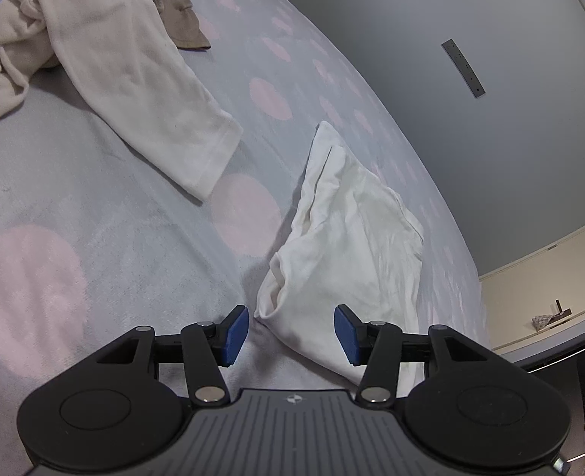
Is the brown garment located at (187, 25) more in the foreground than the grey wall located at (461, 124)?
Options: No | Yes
Yes
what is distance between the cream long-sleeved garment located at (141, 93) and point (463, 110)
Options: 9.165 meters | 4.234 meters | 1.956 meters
1.956 meters
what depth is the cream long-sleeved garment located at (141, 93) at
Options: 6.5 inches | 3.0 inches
6.5 inches
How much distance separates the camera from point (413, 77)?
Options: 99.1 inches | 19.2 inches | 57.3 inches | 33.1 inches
57.3 inches
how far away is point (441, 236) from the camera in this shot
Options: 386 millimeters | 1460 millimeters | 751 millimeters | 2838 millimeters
751 millimeters
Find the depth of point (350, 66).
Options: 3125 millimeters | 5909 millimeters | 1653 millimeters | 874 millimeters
874 millimeters
